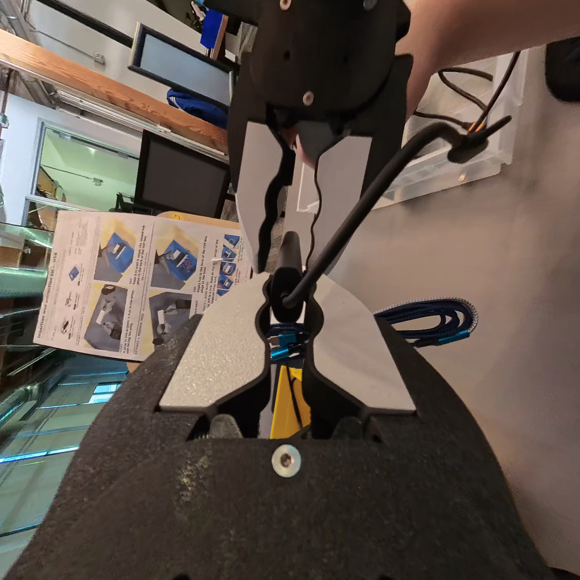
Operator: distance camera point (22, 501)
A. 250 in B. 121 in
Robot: B
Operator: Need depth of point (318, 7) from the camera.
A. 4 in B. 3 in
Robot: A
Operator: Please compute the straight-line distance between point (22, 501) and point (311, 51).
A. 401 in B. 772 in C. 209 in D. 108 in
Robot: C
